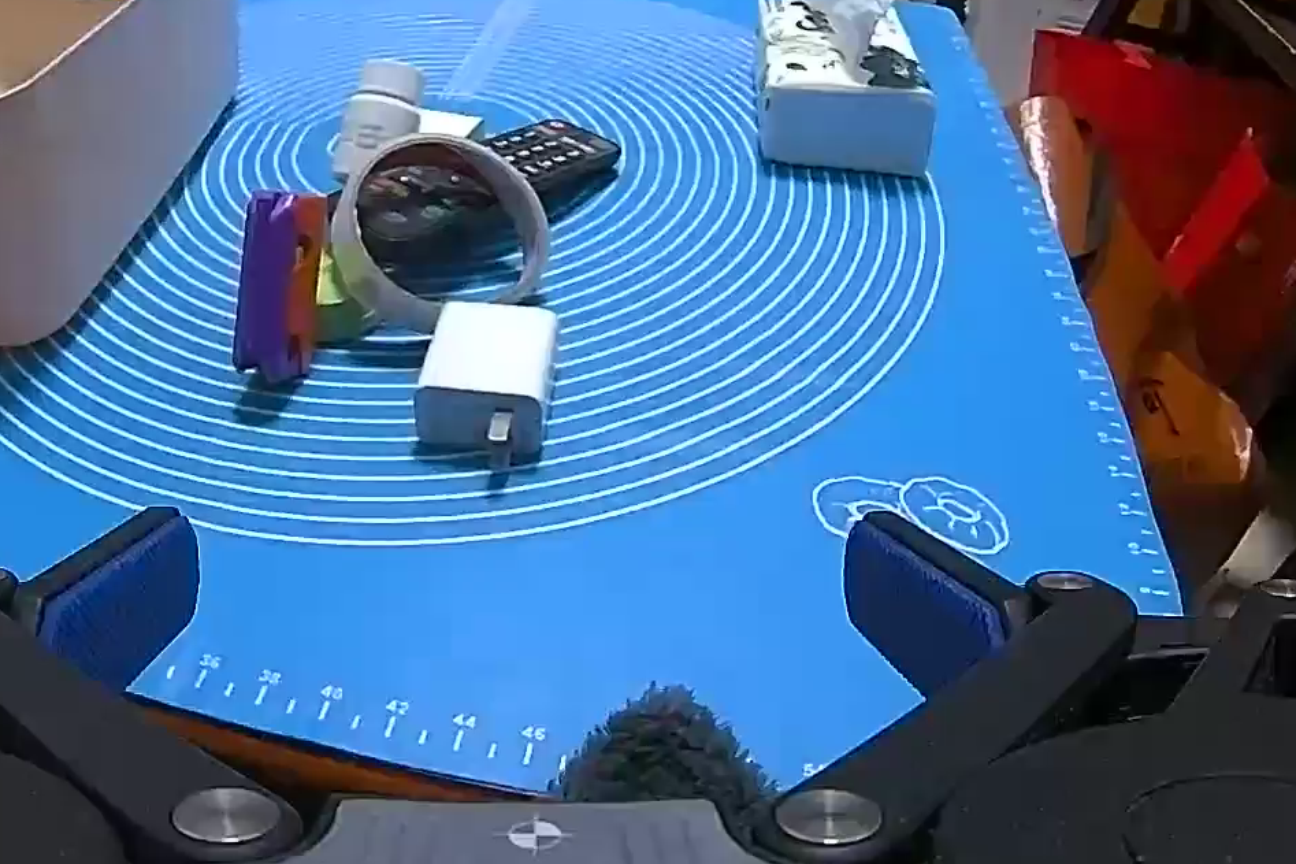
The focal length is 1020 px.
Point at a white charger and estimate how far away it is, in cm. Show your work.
Pixel: (489, 363)
Opposite edges: (421, 370), (550, 393)
Size in pixels = √((550 − 421)² + (393 − 370)²) = 131 px
Physical size ≈ 4.6 cm
Distance from the camera = focal length × physical size ÷ size in pixels = 1020 × 4.6 ÷ 131 = 35.8 cm
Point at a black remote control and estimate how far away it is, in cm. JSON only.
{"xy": [420, 208], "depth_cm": 42.4}
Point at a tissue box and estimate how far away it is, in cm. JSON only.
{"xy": [831, 110], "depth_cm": 50.3}
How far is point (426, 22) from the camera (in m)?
0.694
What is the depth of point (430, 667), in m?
0.280
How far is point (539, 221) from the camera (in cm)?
41.9
